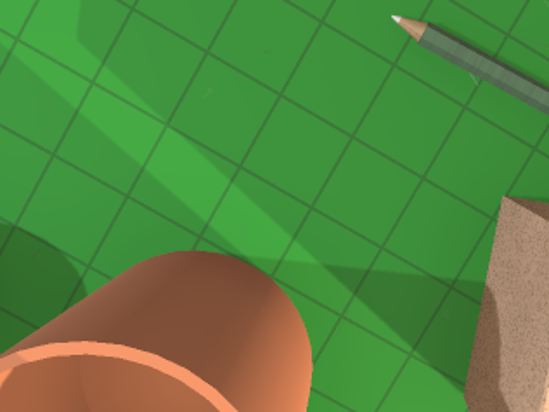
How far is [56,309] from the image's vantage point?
0.949 feet

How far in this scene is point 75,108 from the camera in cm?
27.9

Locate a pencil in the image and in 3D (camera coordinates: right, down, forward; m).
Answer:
[515,83], at (0.085, -0.043, 0.252)

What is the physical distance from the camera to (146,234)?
0.925 ft

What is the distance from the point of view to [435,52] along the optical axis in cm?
25.7

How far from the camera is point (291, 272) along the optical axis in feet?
0.911

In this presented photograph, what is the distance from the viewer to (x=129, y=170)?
0.917ft

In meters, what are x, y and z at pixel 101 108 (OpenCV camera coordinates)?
(-0.062, -0.036, 0.278)

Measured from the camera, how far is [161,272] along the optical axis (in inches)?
9.57

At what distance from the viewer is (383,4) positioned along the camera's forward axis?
262 mm
